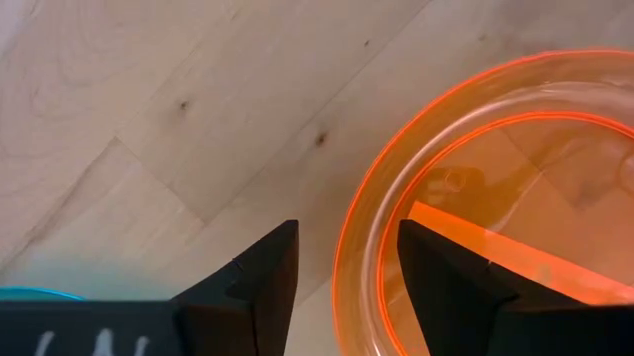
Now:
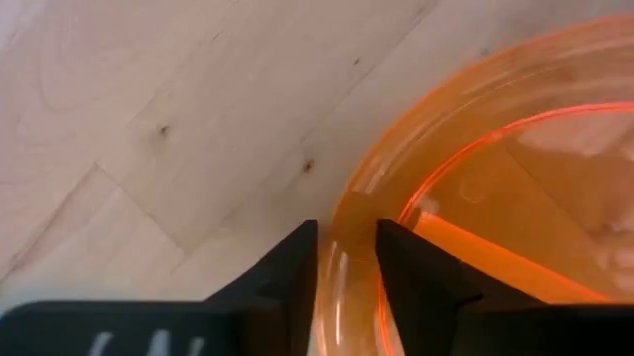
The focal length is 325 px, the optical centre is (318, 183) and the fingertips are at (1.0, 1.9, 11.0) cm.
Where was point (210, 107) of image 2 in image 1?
[227, 85]
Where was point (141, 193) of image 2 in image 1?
[159, 166]
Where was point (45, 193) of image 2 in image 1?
[64, 167]
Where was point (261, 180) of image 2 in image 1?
[276, 153]
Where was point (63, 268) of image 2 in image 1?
[80, 239]
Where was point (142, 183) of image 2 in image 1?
[160, 156]
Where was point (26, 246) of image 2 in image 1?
[44, 219]
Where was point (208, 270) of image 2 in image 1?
[224, 240]
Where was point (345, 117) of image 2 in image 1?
[355, 95]
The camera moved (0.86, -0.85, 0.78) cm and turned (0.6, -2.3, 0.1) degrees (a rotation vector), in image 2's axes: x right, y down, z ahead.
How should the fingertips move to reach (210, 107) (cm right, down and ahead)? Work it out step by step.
Same point in image 1: (227, 85)
Lens distortion: small
Without the rotation = (227, 85) rotated by (-0.6, 2.3, -0.1) degrees = (241, 90)
Shift in x = 241 − 210 = 31 px
Pixels from centre = 241 − 318 = -77 px
Depth = (focal length × move right − pixels from centre × move ahead) ÷ shift = (325 × 0.86 − (-77) × 0.78) ÷ 31 = (279.5 − (-60.06)) ÷ 31 = 339.56 ÷ 31 = 11.0 cm
Right of the camera = (x − centre x) × depth ÷ focal length = (210 − 318) × 11.0 ÷ 325 = -3.7 cm
Down from the camera = (y − centre y) × depth ÷ focal length = (107 − 183) × 11.0 ÷ 325 = -2.6 cm
Offset = (right, down, depth) − fingertips = (-3.7, -2.6, 11.0) − (1.0, 1.9, 11.0) = (-4.7, -4.5, 0.0) cm
Between the fingers? no
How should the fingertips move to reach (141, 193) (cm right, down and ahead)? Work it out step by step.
Same point in image 1: (159, 166)
Lens distortion: small
Without the rotation = (159, 166) rotated by (-0.6, 2.3, -0.1) degrees = (175, 170)
Shift in x = 175 − 141 = 34 px
Pixels from centre = 175 − 318 = -143 px
Depth = (focal length × move right − pixels from centre × move ahead) ÷ shift = (325 × 0.86 − (-143) × 0.78) ÷ 34 = (279.5 − (-111.54)) ÷ 34 = 391.04 ÷ 34 = 11.5 cm
Right of the camera = (x − centre x) × depth ÷ focal length = (141 − 318) × 11.5 ÷ 325 = -6.3 cm
Down from the camera = (y − centre y) × depth ÷ focal length = (193 − 183) × 11.5 ÷ 325 = 0.4 cm
Offset = (right, down, depth) − fingertips = (-6.3, 0.4, 11.5) − (1.0, 1.9, 11.0) = (-7.3, -1.5, 0.5) cm
Between the fingers? no
